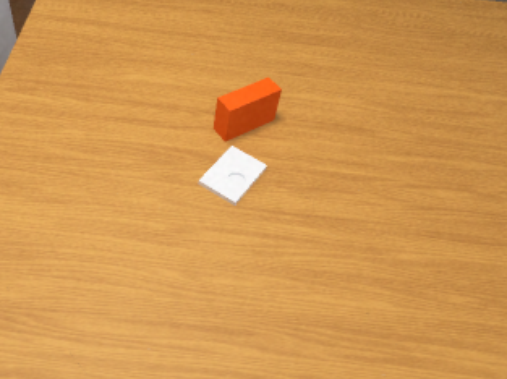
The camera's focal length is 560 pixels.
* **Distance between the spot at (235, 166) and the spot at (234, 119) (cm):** 6.7
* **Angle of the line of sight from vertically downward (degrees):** 39
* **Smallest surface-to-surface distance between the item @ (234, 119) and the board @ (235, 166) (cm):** 1.5
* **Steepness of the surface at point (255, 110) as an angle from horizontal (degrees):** 89
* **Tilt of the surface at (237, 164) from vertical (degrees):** 89
